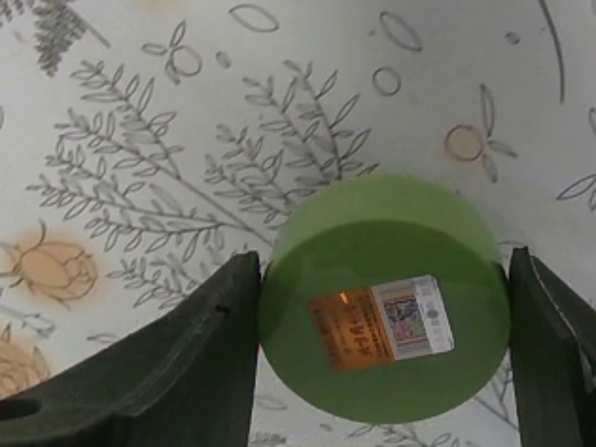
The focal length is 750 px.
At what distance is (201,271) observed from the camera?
189 millimetres

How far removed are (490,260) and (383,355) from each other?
0.028m

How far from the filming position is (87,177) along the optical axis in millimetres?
184

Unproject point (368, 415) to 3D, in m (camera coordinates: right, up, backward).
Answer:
(0.014, -0.039, -0.153)

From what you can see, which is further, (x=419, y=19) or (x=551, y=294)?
(x=419, y=19)

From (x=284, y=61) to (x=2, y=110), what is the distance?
0.223 ft

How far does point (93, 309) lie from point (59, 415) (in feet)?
0.412

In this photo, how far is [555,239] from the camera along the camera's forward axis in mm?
169

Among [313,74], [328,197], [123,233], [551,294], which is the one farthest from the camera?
[123,233]

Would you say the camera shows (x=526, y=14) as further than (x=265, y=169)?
No

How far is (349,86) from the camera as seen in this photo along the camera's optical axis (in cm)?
16.4

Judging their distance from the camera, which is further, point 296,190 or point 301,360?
point 296,190

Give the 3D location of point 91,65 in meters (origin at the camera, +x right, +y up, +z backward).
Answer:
(-0.046, 0.036, -0.173)

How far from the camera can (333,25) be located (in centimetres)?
15.9

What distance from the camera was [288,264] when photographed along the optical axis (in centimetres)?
13.6

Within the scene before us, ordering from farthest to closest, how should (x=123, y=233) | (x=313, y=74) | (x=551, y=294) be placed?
1. (x=123, y=233)
2. (x=313, y=74)
3. (x=551, y=294)

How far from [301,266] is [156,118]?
0.060 metres

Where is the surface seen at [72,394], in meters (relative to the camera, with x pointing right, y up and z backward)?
(-0.024, -0.018, -0.084)

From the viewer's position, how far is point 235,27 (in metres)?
0.163

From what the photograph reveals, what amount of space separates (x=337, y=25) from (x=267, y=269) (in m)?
0.057

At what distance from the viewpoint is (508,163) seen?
164 mm

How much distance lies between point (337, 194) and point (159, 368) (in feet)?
0.201

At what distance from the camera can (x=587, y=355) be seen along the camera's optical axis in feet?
0.294
